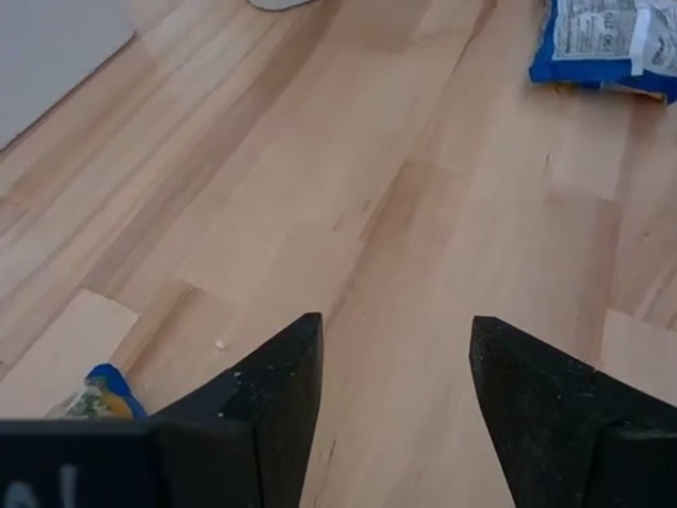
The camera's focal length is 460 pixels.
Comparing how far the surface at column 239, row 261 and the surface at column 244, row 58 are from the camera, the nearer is the surface at column 239, row 261.
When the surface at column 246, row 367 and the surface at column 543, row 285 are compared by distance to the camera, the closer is the surface at column 246, row 367.
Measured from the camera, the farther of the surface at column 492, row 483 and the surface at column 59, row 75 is the surface at column 59, row 75.
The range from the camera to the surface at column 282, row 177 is 0.303 m.
